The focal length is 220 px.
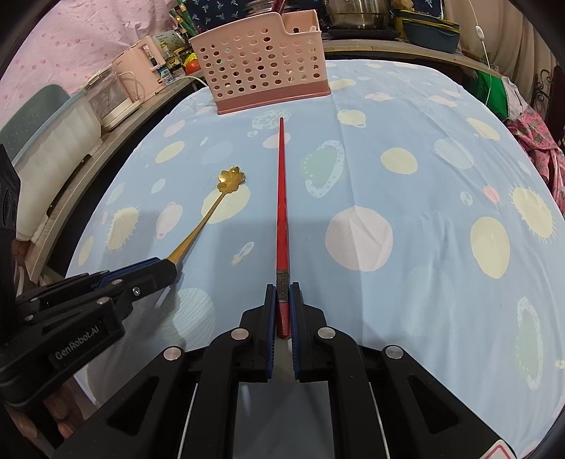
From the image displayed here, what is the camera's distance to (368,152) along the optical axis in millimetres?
178

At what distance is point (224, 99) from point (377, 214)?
0.29m

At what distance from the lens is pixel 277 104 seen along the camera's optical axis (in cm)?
27.5

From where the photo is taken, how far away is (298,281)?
131 millimetres

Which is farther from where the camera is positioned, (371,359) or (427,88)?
(427,88)

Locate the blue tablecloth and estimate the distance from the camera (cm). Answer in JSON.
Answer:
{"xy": [406, 247], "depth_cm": 12.5}

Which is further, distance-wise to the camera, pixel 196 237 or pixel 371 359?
pixel 196 237

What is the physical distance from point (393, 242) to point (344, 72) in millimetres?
382

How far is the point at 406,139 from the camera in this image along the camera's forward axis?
178 mm

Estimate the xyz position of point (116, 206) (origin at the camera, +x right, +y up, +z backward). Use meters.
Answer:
(-0.241, 0.045, -0.245)

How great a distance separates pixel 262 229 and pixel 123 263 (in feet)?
0.50

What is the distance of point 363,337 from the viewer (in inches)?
4.10

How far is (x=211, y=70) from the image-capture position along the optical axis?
9.64 inches

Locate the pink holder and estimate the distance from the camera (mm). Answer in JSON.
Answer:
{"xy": [261, 64], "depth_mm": 235}

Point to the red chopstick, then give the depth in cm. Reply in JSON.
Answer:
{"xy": [281, 219], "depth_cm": 15.4}

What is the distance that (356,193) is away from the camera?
157 millimetres

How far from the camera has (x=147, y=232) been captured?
0.19m

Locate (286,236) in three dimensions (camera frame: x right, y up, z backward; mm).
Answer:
(2, 1, -149)

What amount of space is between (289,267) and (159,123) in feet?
1.56

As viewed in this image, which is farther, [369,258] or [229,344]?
[369,258]
